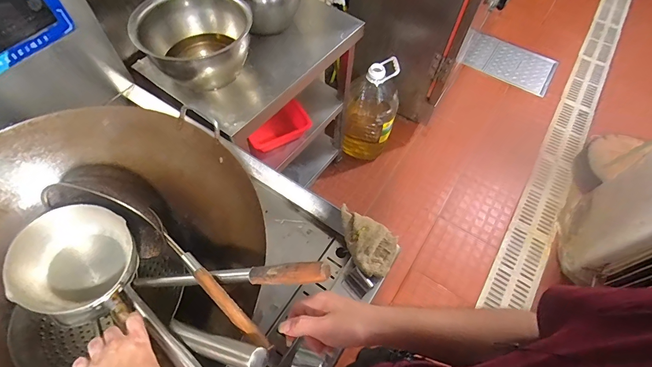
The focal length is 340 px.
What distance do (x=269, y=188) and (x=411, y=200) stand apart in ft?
4.08

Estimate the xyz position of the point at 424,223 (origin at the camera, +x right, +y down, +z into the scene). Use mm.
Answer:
(489, 200, 1667)

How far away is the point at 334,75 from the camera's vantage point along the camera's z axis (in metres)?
1.33

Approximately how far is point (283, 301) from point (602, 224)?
139.9 centimetres

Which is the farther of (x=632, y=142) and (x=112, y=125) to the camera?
(x=632, y=142)

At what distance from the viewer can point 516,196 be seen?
75.10 inches

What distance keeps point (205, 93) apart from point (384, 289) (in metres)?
1.12

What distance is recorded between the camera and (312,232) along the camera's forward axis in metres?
0.78

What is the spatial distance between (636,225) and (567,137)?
3.228ft

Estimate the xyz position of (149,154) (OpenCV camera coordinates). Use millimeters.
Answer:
(-368, -61, 697)

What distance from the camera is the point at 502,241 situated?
165.6cm

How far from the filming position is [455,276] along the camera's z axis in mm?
1612

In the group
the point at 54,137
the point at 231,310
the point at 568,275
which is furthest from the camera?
the point at 568,275

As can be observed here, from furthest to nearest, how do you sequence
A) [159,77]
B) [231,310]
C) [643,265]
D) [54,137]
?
[643,265] > [159,77] > [54,137] > [231,310]

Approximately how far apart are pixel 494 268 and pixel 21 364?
1667 millimetres

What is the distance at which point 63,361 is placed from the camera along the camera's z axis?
0.55m

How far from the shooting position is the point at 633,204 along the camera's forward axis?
1.27m

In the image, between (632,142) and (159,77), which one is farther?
(632,142)

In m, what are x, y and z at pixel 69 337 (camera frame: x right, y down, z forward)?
(-0.451, 0.271, 0.591)

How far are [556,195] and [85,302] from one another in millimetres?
2121

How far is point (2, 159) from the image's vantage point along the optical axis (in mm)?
622

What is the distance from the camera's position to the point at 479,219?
1716 mm
